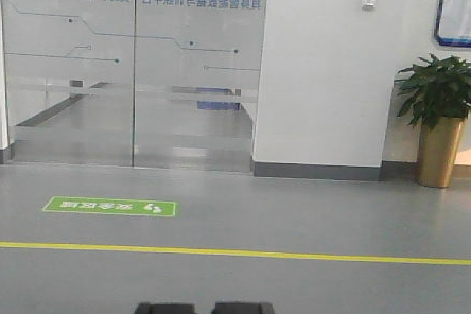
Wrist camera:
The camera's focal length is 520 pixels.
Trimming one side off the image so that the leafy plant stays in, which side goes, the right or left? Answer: left
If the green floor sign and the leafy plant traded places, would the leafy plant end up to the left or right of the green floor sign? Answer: left
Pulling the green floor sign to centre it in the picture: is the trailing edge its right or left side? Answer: left
